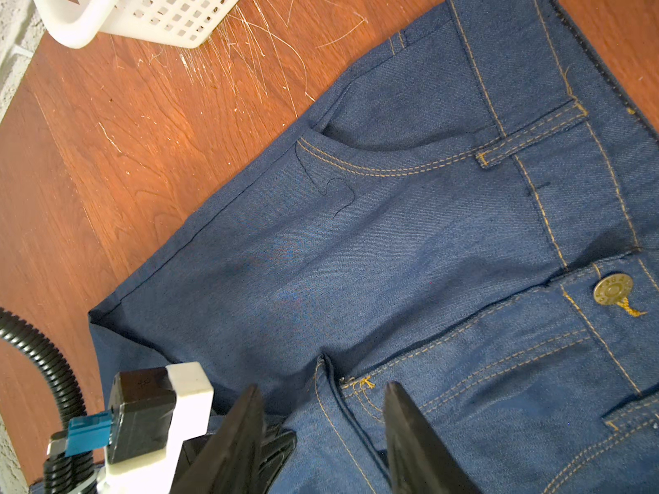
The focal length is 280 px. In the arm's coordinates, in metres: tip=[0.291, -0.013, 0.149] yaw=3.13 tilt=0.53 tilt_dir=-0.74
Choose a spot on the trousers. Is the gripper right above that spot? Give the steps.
Trousers: at (414, 256)
Spot straight below the gripper: (392, 291)
Gap right in the picture ≈ 0.016 m
Gap up in the picture ≈ 0.026 m
Picture right, in the arm's axes = (cos(yaw), sin(yaw)) = (cos(3.13), sin(3.13)) = (-1.000, 0.012)
Picture up, in the arm's axes = (-sin(yaw), cos(yaw)) = (-0.012, -1.000)
Move = gap right × picture right + gap up × picture up = 0.016 × (-1.000, 0.012) + 0.026 × (-0.012, -1.000) = (-0.016, -0.026) m
Target = tip + move = (0.291, -0.013) + (-0.016, -0.026) = (0.275, -0.039) m
Length of the move = √((-0.016)² + (-0.026)²) = 0.031 m
Lined up (within 0.02 m)? 0.031 ≥ 0.02, so no
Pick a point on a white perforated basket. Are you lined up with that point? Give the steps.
White perforated basket: at (136, 21)
Spot straight below the gripper: (392, 291)
Gap right in the picture ≈ -0.177 m
Gap up in the picture ≈ 0.186 m
Picture right, in the arm's axes = (cos(yaw), sin(yaw)) = (cos(3.13), sin(3.13)) = (-1.000, 0.012)
Picture up, in the arm's axes = (-sin(yaw), cos(yaw)) = (-0.012, -1.000)
Move = gap right × picture right + gap up × picture up = -0.177 × (-1.000, 0.012) + 0.186 × (-0.012, -1.000) = (0.175, -0.188) m
Target = tip + move = (0.291, -0.013) + (0.175, -0.188) = (0.466, -0.201) m
Length of the move = √(0.175² + (-0.188)²) = 0.257 m
Lined up (within 0.02 m)? 0.257 ≥ 0.02, so no
